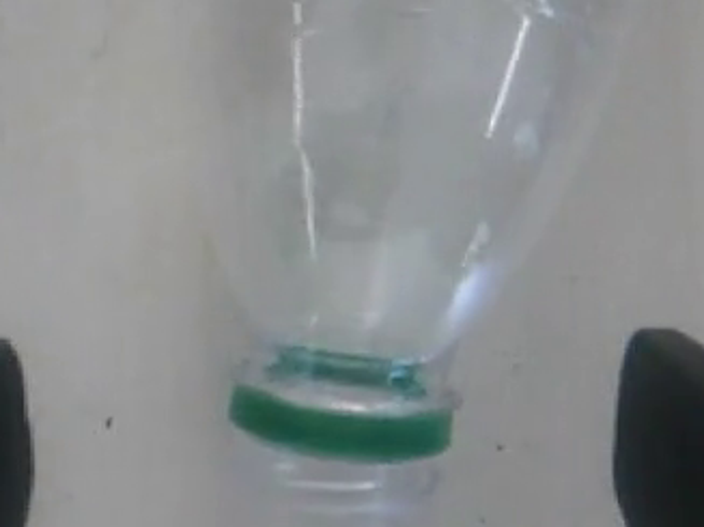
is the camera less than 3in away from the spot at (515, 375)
nope
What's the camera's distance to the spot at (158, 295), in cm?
17.8
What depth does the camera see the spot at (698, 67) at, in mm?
177
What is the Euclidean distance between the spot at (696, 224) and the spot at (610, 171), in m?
0.017
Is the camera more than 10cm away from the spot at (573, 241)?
yep
